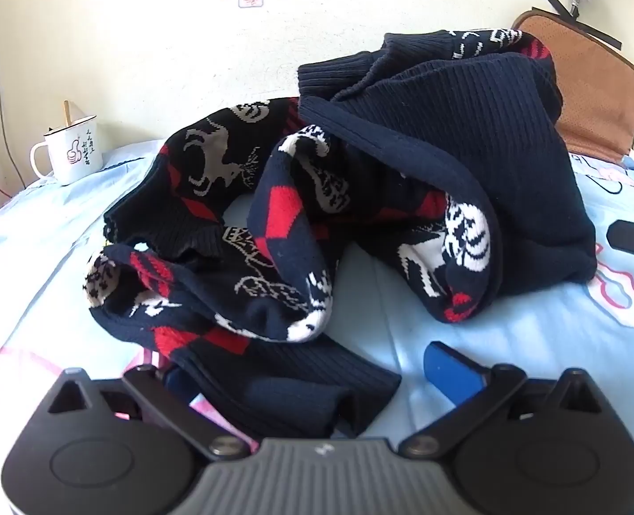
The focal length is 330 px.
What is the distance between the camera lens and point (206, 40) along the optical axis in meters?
0.360

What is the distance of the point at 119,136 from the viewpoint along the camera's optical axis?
432 mm

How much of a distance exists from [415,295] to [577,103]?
0.498 m

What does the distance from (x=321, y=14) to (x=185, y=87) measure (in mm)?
212

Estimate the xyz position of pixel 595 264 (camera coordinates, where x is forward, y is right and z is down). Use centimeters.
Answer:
(16.7, 19.1, 0.3)

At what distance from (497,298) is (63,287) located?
28.8 centimetres

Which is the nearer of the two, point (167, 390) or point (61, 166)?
point (167, 390)

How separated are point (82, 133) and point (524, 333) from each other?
1.735 feet

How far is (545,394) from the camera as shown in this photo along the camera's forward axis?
0.072m

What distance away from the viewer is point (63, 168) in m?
0.353

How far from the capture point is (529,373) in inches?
5.08

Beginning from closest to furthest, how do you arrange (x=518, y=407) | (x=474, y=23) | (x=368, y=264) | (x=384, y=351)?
(x=518, y=407) < (x=384, y=351) < (x=368, y=264) < (x=474, y=23)

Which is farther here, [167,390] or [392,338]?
[392,338]

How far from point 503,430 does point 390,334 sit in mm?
96

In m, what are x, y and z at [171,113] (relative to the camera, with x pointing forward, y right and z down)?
(0.420, -0.215, -0.214)

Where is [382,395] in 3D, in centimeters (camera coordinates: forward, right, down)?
(12.0, 2.6, 5.4)

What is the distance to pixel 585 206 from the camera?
0.267 metres

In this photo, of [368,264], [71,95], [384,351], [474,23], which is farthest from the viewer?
[71,95]

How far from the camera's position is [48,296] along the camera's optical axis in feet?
0.582

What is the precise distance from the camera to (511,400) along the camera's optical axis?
72mm

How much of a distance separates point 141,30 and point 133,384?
1.590ft

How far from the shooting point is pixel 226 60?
0.379 meters

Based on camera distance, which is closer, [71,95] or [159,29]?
[159,29]
